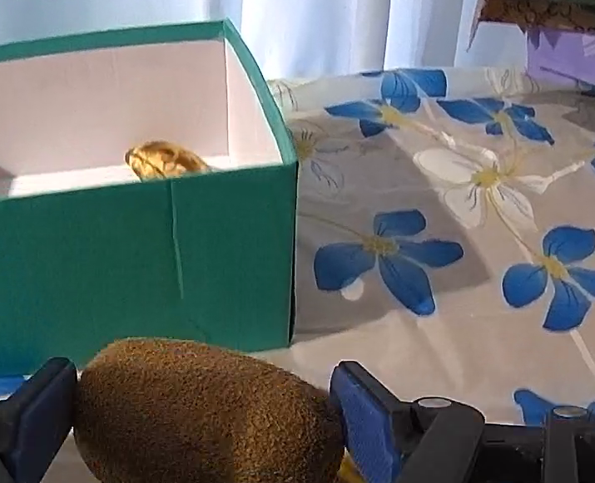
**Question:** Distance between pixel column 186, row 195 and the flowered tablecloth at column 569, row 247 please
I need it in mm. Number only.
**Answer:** 276

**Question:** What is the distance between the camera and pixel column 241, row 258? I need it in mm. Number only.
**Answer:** 276

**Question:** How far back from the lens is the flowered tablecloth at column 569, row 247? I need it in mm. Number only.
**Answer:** 397

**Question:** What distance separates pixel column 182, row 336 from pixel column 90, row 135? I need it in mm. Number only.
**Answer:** 211

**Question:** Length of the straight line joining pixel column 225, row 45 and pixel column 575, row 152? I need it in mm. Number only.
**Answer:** 303

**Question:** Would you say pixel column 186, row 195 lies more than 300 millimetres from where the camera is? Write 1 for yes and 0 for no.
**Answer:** 0

